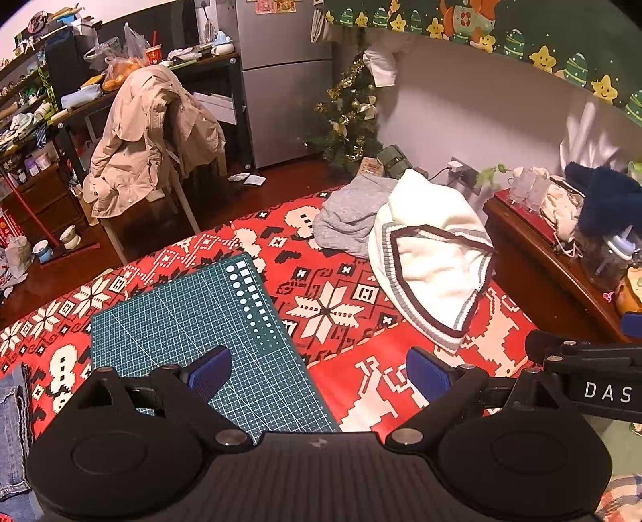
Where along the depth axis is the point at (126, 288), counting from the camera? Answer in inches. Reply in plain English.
In camera coordinates, the point at (126, 288) has a depth of 17.3 in.
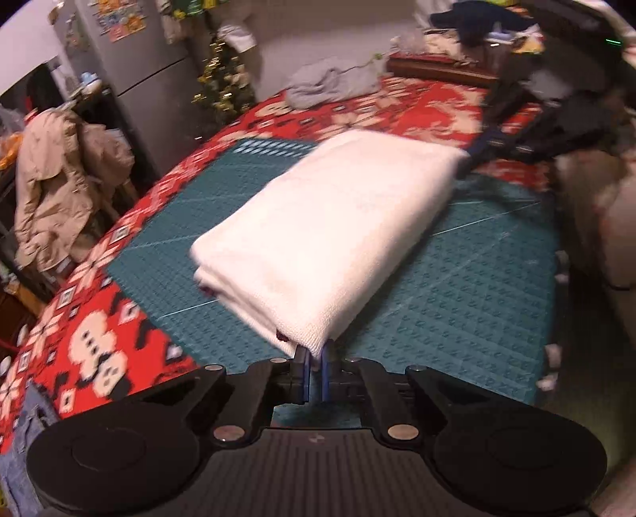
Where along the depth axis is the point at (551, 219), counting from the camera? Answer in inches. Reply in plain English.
In camera coordinates, the point at (551, 219) has a depth of 8.5 in.
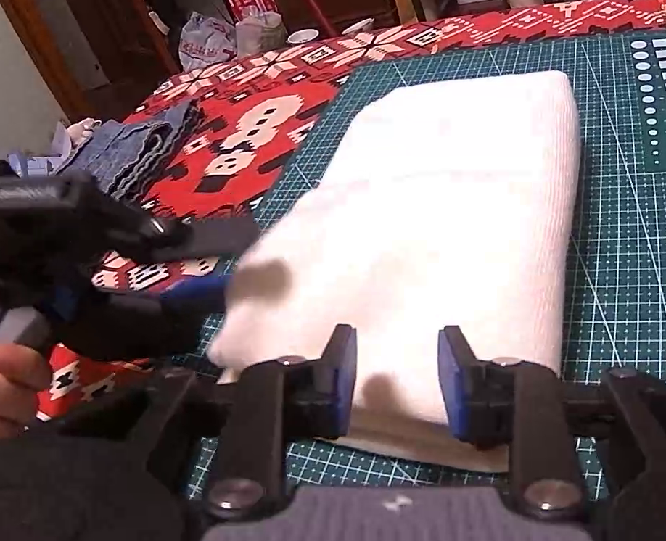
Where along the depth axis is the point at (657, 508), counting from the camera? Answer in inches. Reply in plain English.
In camera coordinates, the point at (657, 508) has a depth of 2.0 in.
